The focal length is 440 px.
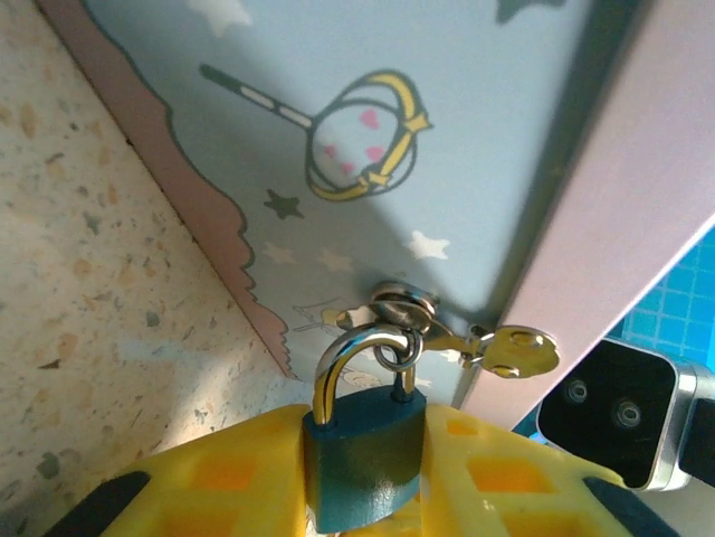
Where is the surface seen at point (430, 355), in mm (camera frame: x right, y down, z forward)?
(17, 20, 99)

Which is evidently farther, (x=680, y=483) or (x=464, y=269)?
(x=680, y=483)

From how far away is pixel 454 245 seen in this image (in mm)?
63

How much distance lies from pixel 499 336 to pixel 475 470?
0.023m

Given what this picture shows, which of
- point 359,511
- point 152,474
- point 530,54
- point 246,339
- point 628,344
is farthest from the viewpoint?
point 628,344

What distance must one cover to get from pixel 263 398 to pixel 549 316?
9.9 centimetres

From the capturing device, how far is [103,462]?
7.4cm

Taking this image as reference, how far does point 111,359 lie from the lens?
71mm

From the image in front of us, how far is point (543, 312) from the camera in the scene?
0.067 m

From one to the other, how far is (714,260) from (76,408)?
0.787m

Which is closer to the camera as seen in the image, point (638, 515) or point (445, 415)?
point (638, 515)

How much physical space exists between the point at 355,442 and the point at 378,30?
0.211ft

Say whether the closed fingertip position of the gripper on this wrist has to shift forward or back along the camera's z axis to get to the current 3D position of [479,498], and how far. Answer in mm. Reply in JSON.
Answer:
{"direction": "back", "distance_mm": 35}

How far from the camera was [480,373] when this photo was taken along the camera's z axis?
95 millimetres

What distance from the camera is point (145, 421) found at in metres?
0.083

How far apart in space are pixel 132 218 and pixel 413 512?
0.087 meters

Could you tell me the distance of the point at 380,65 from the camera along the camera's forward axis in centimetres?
4.3

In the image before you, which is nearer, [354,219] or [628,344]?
[354,219]

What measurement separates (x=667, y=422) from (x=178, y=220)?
14.2 centimetres

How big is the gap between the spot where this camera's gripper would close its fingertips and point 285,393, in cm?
7.2

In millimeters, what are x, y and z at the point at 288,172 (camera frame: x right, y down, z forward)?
(-10, -13, 61)

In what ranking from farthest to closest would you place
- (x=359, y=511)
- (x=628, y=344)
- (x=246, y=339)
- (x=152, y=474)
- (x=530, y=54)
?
(x=628, y=344)
(x=246, y=339)
(x=359, y=511)
(x=152, y=474)
(x=530, y=54)

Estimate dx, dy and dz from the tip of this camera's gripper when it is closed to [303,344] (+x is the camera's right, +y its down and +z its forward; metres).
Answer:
(-0.016, -0.014, 0.025)

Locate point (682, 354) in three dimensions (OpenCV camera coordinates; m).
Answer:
(0.462, 0.122, 0.612)

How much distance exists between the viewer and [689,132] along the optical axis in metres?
0.038

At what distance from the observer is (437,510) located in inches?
2.73

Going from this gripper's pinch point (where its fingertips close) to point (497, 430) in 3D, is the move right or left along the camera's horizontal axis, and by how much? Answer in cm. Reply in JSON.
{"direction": "right", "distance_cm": 2.4}
